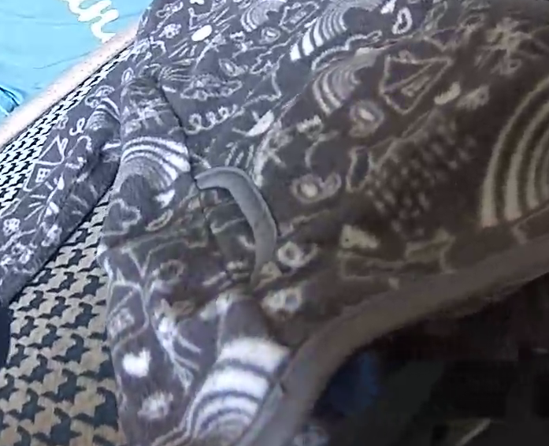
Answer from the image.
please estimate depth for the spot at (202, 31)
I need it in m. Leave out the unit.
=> 0.399
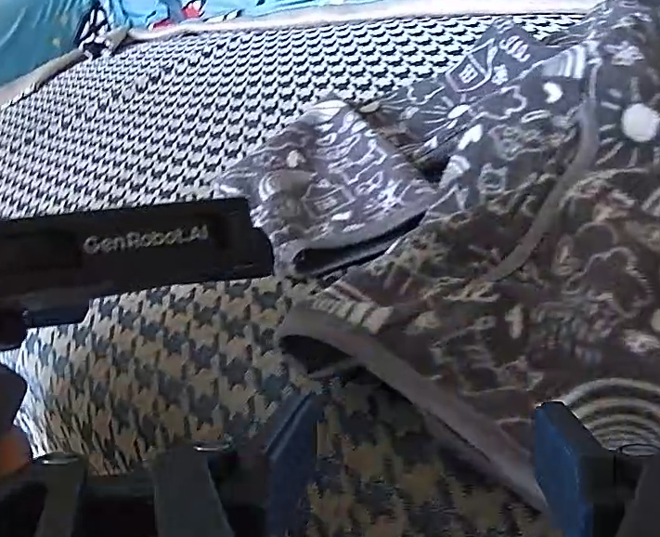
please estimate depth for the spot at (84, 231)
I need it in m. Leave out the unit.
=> 0.170
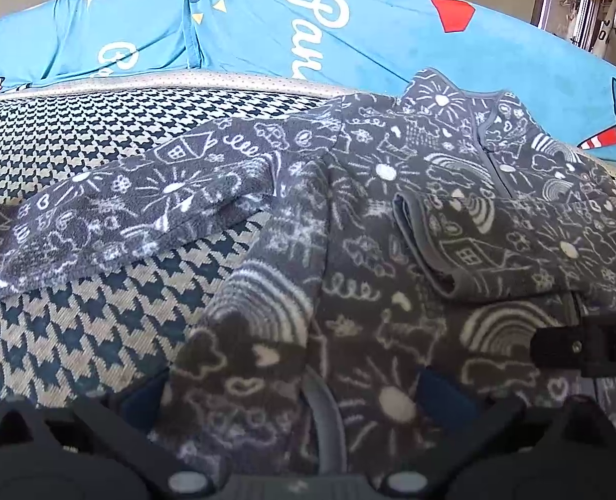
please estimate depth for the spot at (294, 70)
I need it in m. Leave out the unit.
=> 0.439
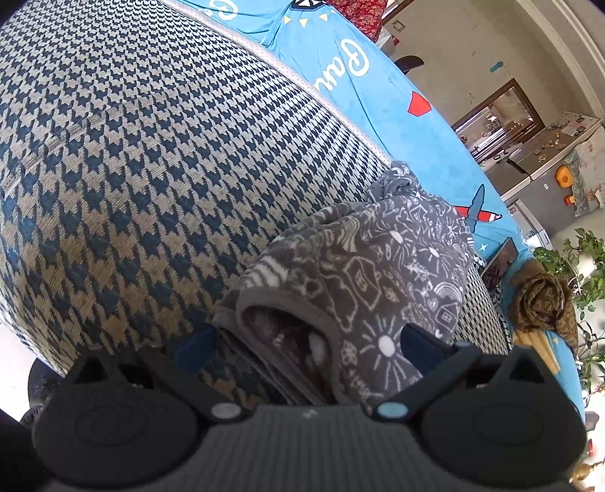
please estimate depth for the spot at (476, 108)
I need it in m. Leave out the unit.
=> 3.033
